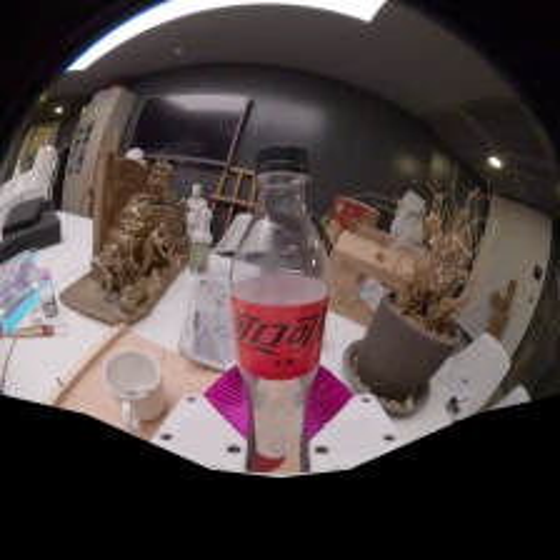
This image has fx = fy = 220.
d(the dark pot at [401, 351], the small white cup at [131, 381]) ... 0.482m.
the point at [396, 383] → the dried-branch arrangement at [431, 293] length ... 0.198m.
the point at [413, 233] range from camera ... 1.793m.
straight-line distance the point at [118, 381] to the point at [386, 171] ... 2.685m.
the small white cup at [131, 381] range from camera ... 0.261m.
